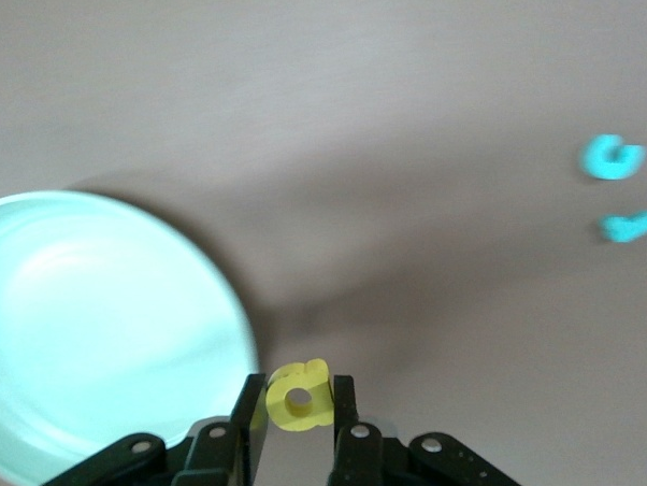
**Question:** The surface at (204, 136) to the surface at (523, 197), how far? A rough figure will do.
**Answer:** Approx. 18 cm.

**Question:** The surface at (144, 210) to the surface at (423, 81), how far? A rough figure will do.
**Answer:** Approx. 17 cm.

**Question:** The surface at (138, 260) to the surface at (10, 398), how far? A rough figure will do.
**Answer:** Approx. 13 cm.

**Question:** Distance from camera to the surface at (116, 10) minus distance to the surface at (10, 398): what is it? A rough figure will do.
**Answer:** Approx. -5 cm.

